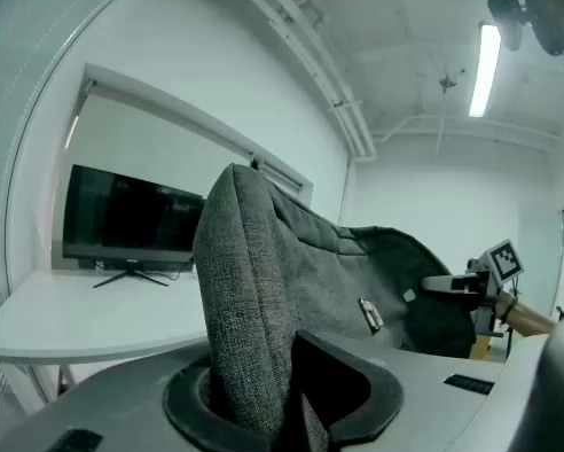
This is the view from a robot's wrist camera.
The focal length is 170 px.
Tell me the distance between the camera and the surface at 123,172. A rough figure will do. It's roughly 0.8 m from the lens.
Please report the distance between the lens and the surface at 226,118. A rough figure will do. Maybe 1.1 m.
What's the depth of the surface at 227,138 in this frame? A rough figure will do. It's roughly 1.3 m from the lens.
